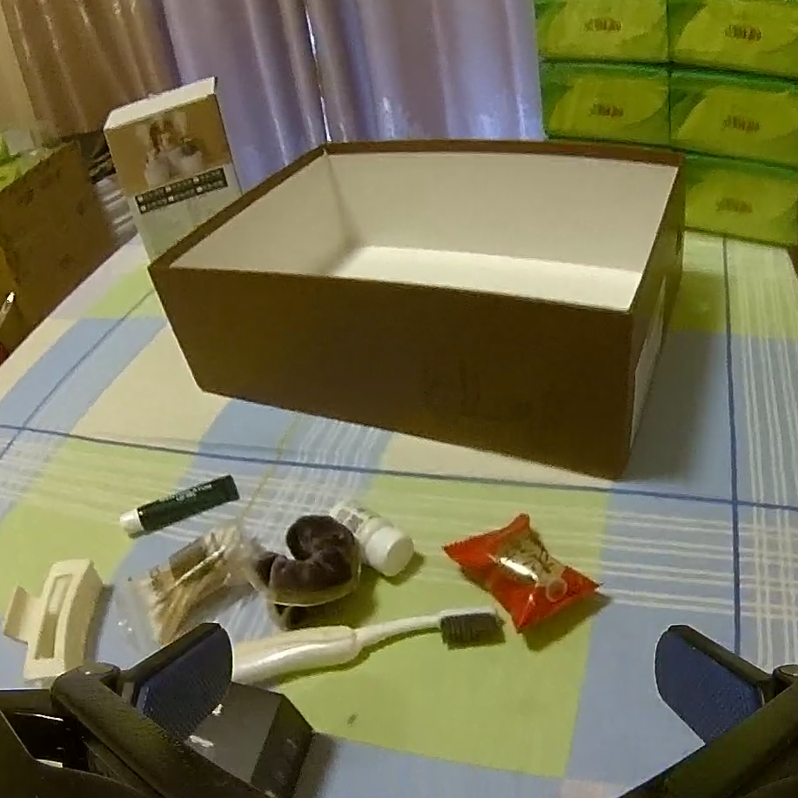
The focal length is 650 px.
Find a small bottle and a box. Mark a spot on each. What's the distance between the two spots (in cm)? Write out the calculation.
Small bottle: pixel (390, 549), depth: about 33.1 cm
Box: pixel (452, 290), depth: about 32.3 cm
Difference across the image: about 13.6 cm
Depth difference = 33.1 - 32.3 = 0.8 cm
Straight-line distance = sqrt(difference across the image^2 + depth difference^2) = sqrt(13.6^2 + 0.8^2) = 13.6 cm
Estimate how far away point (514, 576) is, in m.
0.309
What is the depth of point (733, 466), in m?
0.365
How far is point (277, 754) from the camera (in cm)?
24.9
